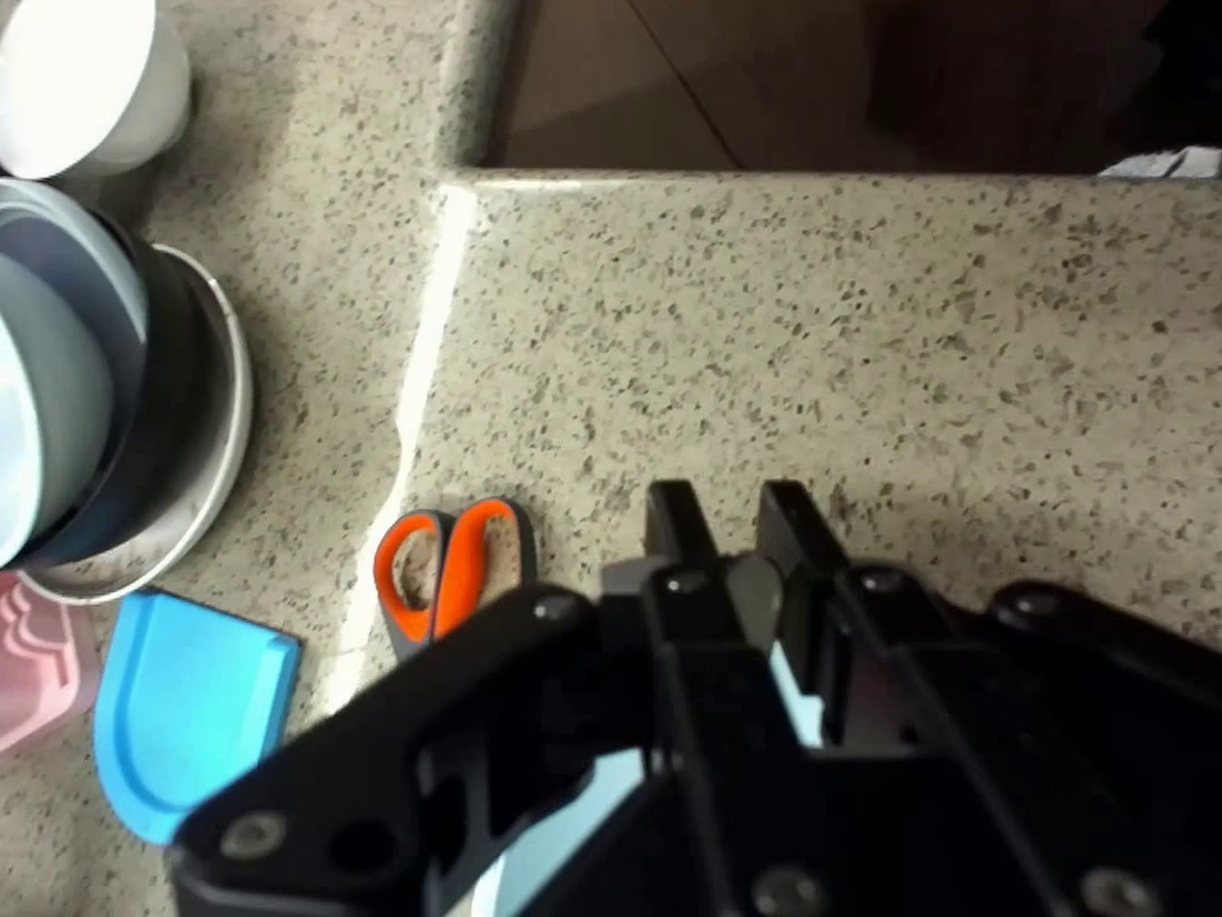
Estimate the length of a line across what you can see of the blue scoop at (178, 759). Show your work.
Actual span: about 10.2 cm
Endpoints: (157, 844), (215, 611)
Apparent span = sqrt((215 - 157)^2 + (844 - 611)^2) = 240 px
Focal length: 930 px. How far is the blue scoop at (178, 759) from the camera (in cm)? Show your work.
Distance from the camera = focal length * actual span / apparent span = 930 * 10.2 / 240 = 39.5 cm
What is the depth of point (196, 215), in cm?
49.4
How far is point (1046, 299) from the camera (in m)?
0.30
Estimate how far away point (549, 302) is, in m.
0.38
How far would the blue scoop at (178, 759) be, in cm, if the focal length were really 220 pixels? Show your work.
Distance from the camera = focal length * actual span / apparent span = 220 * 10.2 / 240 = 9.3 cm
